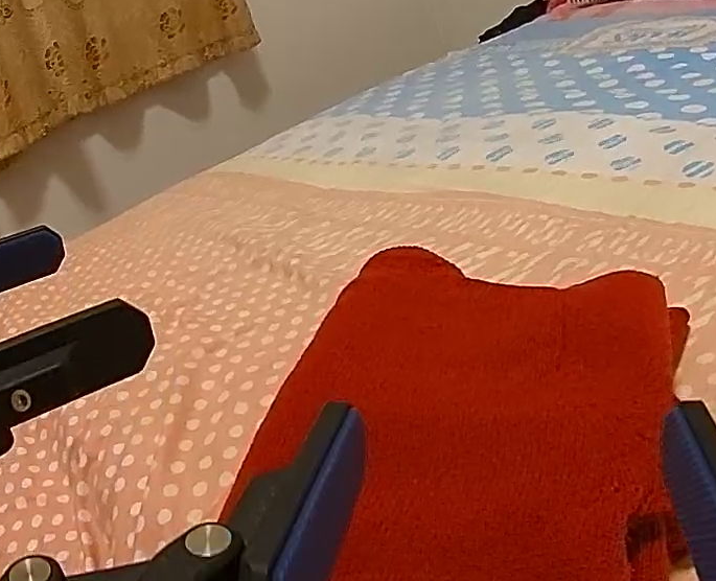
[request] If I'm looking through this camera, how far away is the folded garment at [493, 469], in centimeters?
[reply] approximately 22.6 cm
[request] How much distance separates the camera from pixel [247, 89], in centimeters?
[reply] approximately 187.1 cm
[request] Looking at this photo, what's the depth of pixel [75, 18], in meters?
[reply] approximately 1.458 m
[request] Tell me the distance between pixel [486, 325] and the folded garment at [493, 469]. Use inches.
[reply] approximately 3.5 in
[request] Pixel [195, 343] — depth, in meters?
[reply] approximately 0.499 m
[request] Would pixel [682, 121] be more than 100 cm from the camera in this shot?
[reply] no
